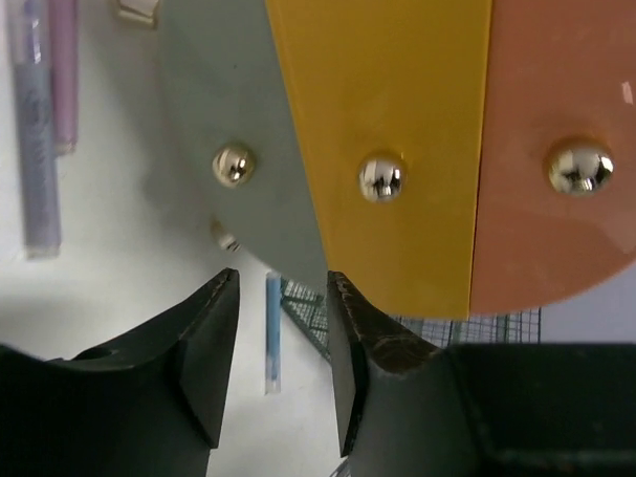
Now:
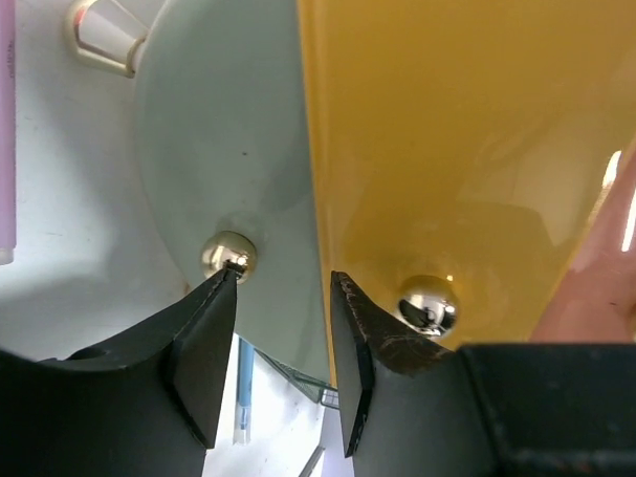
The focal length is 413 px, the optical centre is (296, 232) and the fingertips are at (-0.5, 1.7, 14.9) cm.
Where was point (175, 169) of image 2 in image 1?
[187, 88]
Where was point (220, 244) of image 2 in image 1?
[225, 153]
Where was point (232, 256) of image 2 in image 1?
[234, 162]
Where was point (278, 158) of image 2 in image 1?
[257, 65]
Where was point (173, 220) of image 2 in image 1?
[190, 138]
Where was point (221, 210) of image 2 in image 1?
[223, 122]
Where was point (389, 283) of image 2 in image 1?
[351, 163]
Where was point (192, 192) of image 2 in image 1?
[201, 108]
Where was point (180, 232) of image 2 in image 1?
[196, 149]
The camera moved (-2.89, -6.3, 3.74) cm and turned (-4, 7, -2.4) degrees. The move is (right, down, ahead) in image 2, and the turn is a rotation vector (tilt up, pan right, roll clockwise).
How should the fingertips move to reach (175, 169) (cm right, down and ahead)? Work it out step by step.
In image 1: (187, 88)
Lens distortion: small
Without the rotation = (187, 88) rotated by (4, -7, 2.4) degrees = (134, 42)
Shift in y = 42 − 169 = -127 px
Pixels from centre = 42 − 232 = -190 px
Depth = (focal length × move down − pixels from centre × move ahead) / shift = (413 × (-6.3) − (-190) × 3.74) / (-127) = (-2601.9 − (-710.6)) / (-127) = -1891.3 / (-127) = 14.9 cm
Right of the camera = (x − centre x) × depth / focal length = (175 − 296) × 14.9 / 413 = -4.4 cm
Down from the camera = (y − centre y) × depth / focal length = (169 − 232) × 14.9 / 413 = -2.3 cm
Offset = (right, down, depth) − fingertips = (-4.4, -2.3, 14.9) − (-0.5, 1.7, 14.9) = (-3.9, -4.0, 0.0) cm
Between the fingers? no
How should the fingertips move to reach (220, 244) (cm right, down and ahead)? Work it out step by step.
In image 1: (225, 153)
Lens distortion: small
Without the rotation = (225, 153) rotated by (4, -7, 2.4) degrees = (174, 116)
Shift in y = 116 − 244 = -128 px
Pixels from centre = 116 − 232 = -116 px
Depth = (focal length × move down − pixels from centre × move ahead) / shift = (413 × (-6.3) − (-116) × 3.74) / (-128) = (-2601.9 − (-433.84)) / (-128) = -2168.06 / (-128) = 16.9 cm
Right of the camera = (x − centre x) × depth / focal length = (220 − 296) × 16.9 / 413 = -3.1 cm
Down from the camera = (y − centre y) × depth / focal length = (244 − 232) × 16.9 / 413 = 0.5 cm
Offset = (right, down, depth) − fingertips = (-3.1, 0.5, 16.9) − (-0.5, 1.7, 14.9) = (-2.6, -1.2, 2.0) cm
Between the fingers? no
